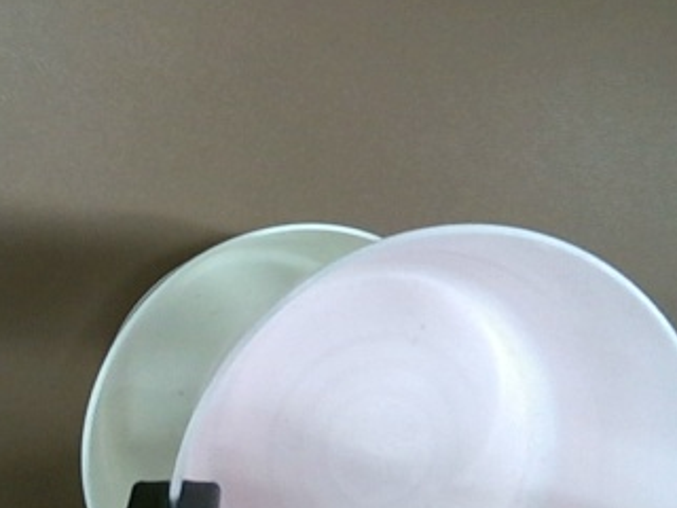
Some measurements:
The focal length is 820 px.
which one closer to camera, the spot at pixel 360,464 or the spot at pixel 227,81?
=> The closer one is the spot at pixel 360,464.
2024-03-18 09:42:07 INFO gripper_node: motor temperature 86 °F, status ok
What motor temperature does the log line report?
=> 86 °F
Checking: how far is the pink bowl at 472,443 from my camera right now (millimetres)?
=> 205 millimetres.
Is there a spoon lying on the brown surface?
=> No, there isn't.
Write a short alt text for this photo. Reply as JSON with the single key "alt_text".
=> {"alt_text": "Two pale round dishes, one pinkish and one greenish, overlapping against a plain brown surface"}
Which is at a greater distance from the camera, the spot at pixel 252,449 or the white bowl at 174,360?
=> The white bowl at 174,360.
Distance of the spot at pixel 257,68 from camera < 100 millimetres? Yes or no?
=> No.
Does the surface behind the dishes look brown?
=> Yes, it does.
